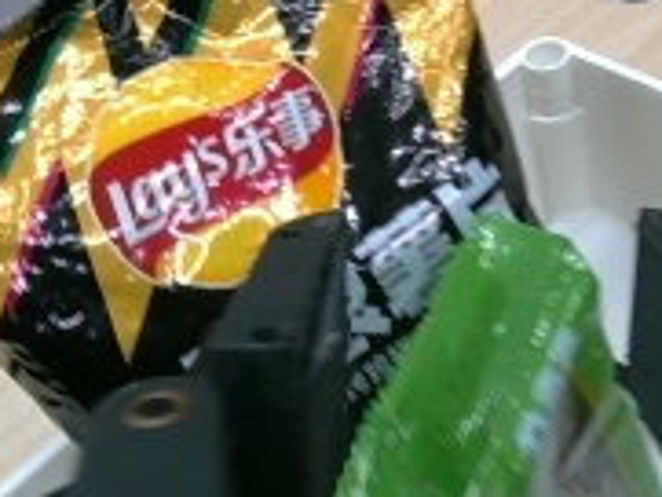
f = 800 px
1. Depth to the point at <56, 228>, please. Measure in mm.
~177 millimetres
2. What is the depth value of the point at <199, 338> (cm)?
~18.1 centimetres
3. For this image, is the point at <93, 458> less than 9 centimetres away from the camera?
yes
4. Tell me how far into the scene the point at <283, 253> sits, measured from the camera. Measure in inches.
~3.7 inches
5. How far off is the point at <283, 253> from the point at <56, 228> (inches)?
~3.8 inches
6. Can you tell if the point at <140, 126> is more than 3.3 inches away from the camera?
yes
